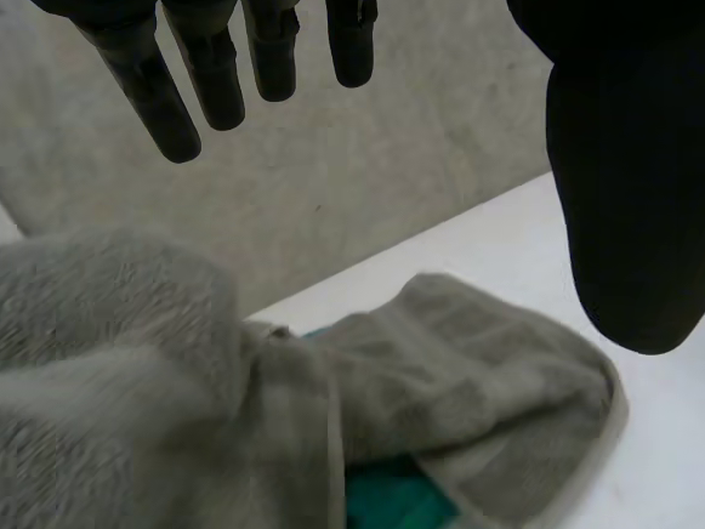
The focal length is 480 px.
Depth to the teal cloth at [391, 507], please. Answer in centimeters.
About 24.2 cm.
Given the towel at [125, 371] and the spot at pixel [254, 501], return the one closer to the camera.
The towel at [125, 371].
Estimate depth: the spot at pixel [77, 192]. Answer in centimeters.
About 63.3 cm.
How much more depth does the spot at pixel [443, 189] have than the spot at pixel [198, 525] (centimeters)?
About 49.2 cm.
From the camera, how far is the spot at pixel [203, 496] (centimeters)?
About 22.4 cm.
What is the depth value of the spot at pixel [38, 177] (centimeters)?
About 62.1 cm.
what is distance of the spot at pixel [422, 489] to the camera
Answer in centimeters.
About 24.9 cm.
